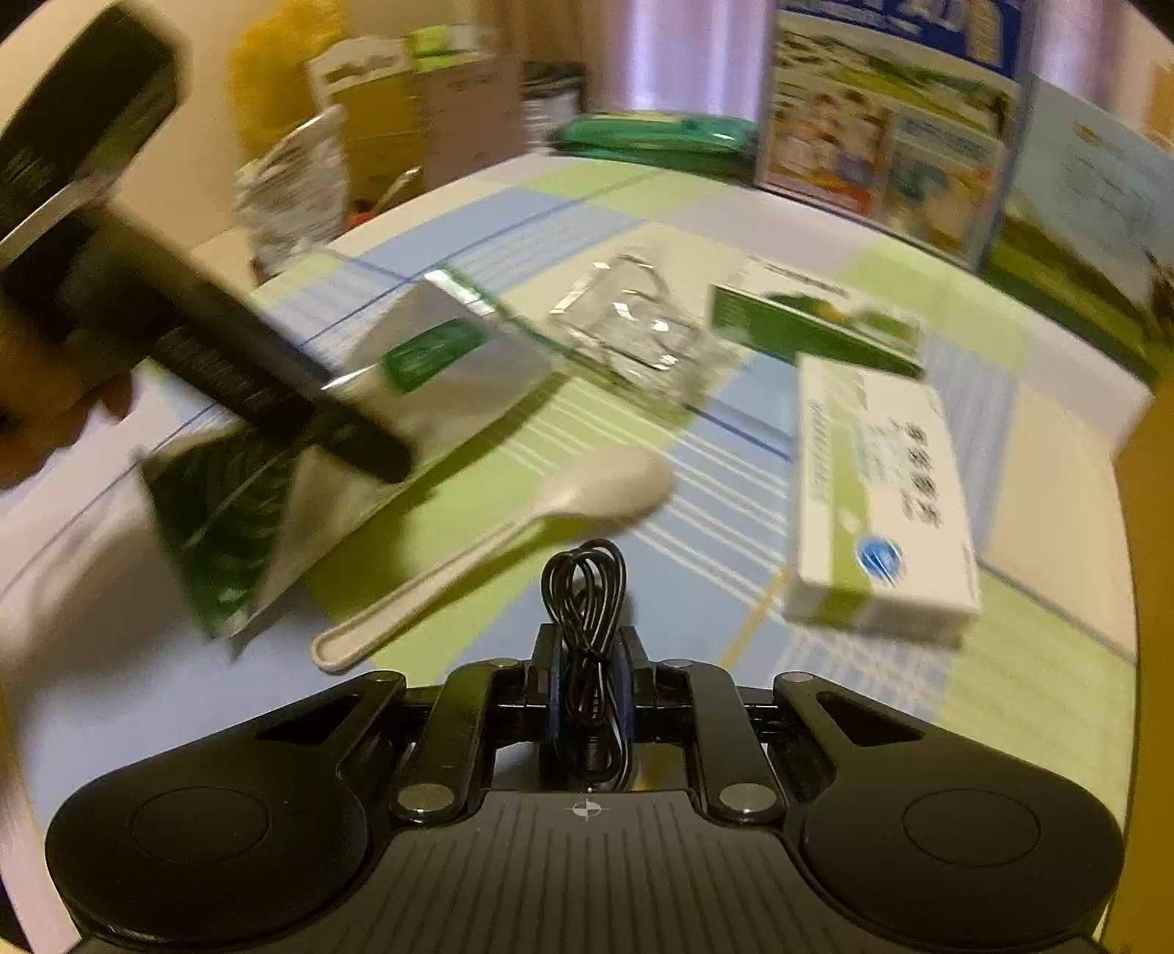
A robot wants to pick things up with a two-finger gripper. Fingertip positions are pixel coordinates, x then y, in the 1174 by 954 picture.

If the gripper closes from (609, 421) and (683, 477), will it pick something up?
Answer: No

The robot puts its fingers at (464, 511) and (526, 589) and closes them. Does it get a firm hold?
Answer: Yes

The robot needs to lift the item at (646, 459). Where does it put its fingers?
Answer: [[492, 495], [553, 575]]

